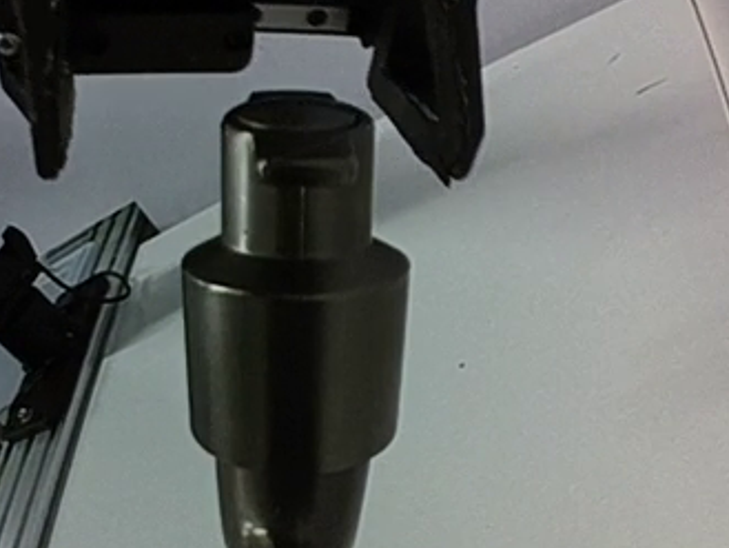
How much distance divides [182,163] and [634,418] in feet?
1.81

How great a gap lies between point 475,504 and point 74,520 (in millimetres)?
313

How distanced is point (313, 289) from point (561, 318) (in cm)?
35.5

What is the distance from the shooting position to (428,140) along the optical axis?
0.543 ft

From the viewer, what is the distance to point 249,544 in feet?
0.30

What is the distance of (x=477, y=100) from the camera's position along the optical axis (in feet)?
0.50

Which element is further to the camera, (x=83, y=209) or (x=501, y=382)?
(x=83, y=209)

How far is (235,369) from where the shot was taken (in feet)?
0.29

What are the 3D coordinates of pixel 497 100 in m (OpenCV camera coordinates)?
(0.112, -0.144, 0.624)

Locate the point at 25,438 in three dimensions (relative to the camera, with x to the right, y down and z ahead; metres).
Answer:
(-0.293, 0.143, 0.608)

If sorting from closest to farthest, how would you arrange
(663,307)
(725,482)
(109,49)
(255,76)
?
(109,49) → (725,482) → (663,307) → (255,76)

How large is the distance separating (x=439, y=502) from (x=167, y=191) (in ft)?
1.71

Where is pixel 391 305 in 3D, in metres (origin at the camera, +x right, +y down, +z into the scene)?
(0.003, 0.004, 0.092)

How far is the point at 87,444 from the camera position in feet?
1.88

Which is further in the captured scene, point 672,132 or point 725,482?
point 672,132

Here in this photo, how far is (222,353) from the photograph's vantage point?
0.09 meters

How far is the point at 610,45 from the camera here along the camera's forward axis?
597mm

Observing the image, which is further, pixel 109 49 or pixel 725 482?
pixel 725 482

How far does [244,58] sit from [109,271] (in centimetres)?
57.8

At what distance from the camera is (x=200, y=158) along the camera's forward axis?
0.76m

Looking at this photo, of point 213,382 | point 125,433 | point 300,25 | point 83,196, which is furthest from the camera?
point 83,196

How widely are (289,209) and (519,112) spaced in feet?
1.76

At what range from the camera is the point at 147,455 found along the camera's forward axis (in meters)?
0.52
